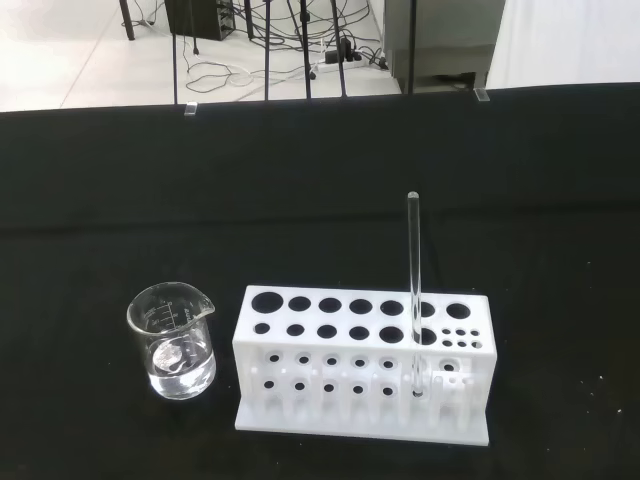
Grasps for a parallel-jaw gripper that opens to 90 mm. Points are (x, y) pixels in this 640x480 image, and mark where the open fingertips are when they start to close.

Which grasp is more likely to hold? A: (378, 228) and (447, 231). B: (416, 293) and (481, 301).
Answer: A

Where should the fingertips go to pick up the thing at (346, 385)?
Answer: [[392, 229], [426, 221]]

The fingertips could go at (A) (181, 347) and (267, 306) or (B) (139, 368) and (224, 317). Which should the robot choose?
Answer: B

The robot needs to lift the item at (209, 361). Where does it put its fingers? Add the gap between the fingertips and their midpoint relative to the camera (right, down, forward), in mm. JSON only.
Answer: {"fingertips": [[125, 340], [221, 311]], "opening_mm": 90, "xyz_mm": [-139, 80, 574]}

